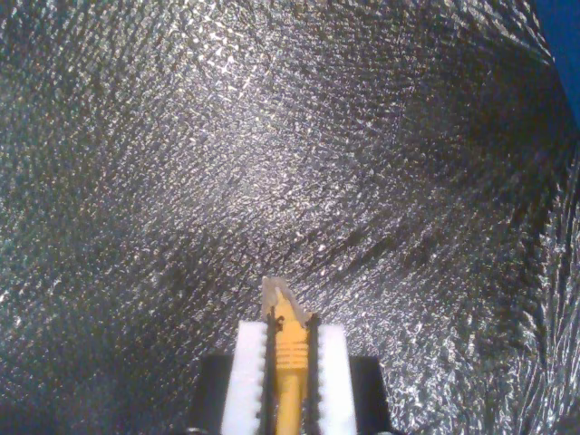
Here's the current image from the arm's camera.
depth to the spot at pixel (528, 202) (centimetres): 37.3
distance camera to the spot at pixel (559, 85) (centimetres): 38.7
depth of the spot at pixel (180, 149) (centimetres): 37.0
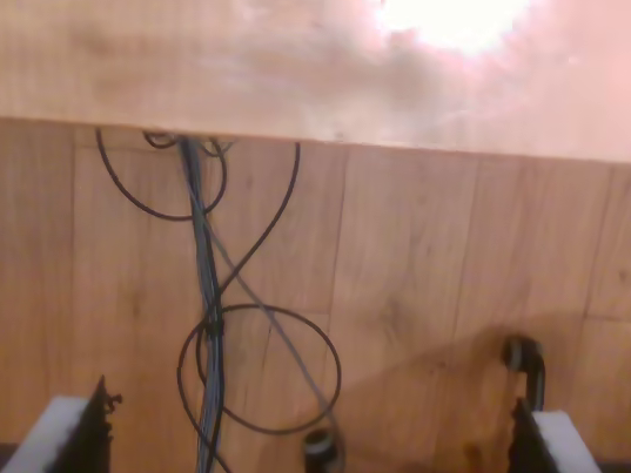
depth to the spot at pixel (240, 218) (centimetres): 103.4
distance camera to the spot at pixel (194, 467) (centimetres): 113.0
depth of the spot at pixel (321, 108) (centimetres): 28.2
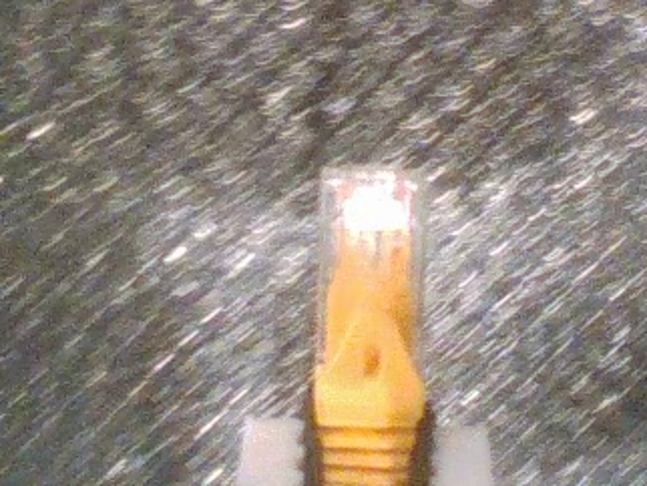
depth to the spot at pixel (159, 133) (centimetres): 25.6
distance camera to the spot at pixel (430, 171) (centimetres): 25.9
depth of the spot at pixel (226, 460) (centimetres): 28.0
